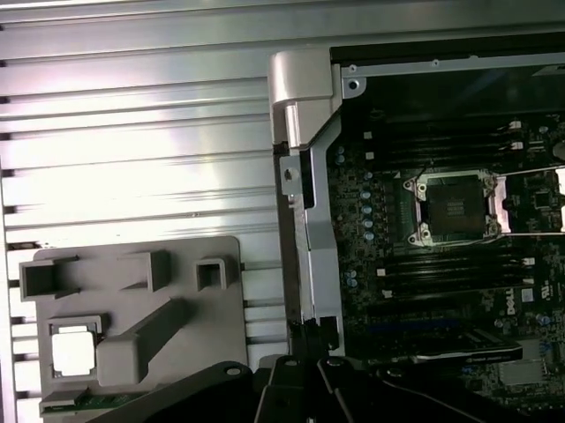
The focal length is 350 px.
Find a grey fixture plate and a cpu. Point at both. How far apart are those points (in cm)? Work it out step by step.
Grey fixture plate: pixel (212, 326), depth ≈ 36.6 cm
Cpu: pixel (74, 348), depth ≈ 35.0 cm
Gap in the image plane ≈ 13.8 cm
Depth gap = 36.6 − 35.0 = 1.6 cm
Total distance = √(gap in the image plane² + depth gap²) = √(13.8² + 1.6²) = 13.9 cm
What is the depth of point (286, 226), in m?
0.354
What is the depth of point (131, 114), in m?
0.374
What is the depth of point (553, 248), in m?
0.355
